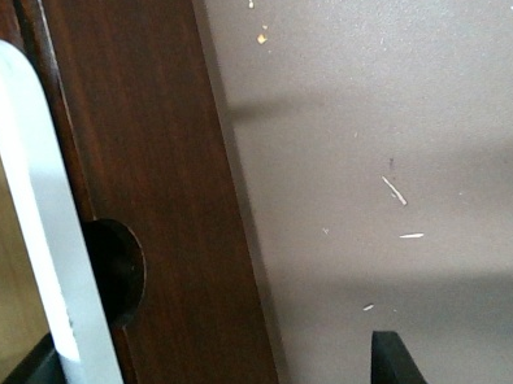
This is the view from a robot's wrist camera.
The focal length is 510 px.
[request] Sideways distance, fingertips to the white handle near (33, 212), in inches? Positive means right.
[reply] -1.8
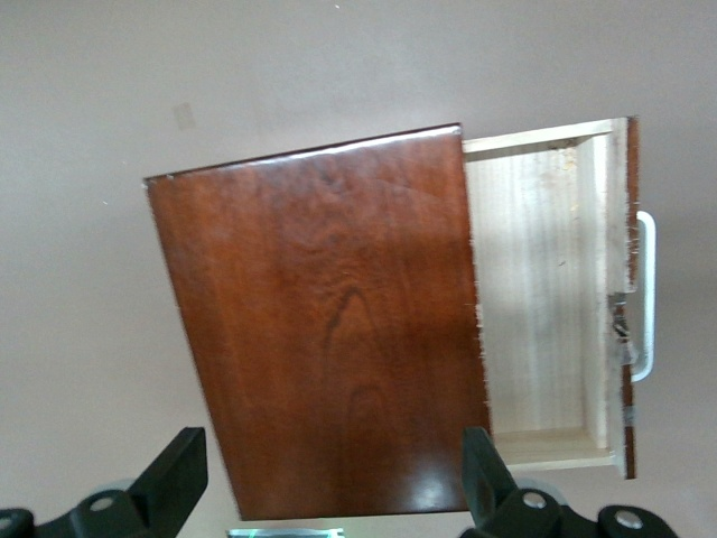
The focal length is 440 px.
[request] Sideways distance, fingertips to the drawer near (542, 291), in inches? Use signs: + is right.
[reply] +7.4
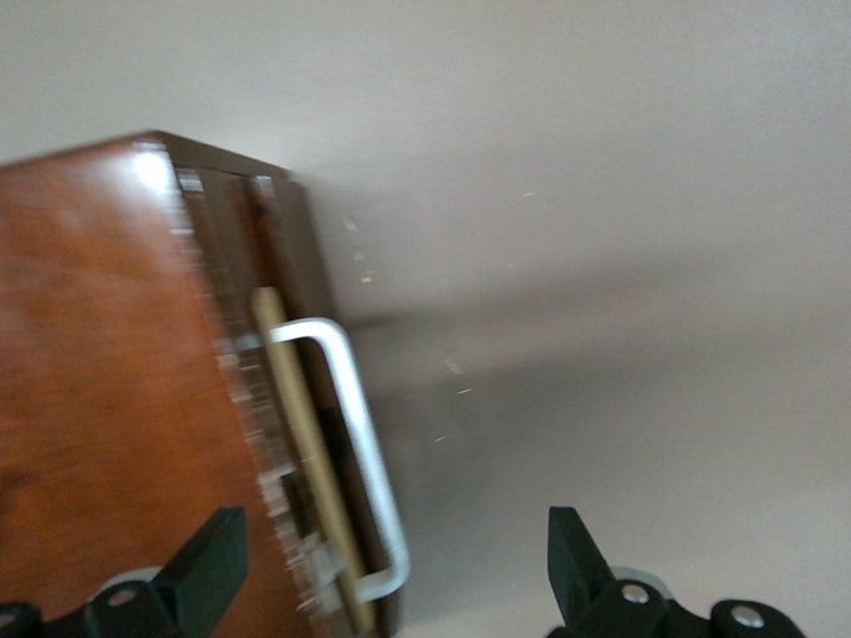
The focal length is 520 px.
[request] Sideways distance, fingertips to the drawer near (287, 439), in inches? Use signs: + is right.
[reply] -2.2
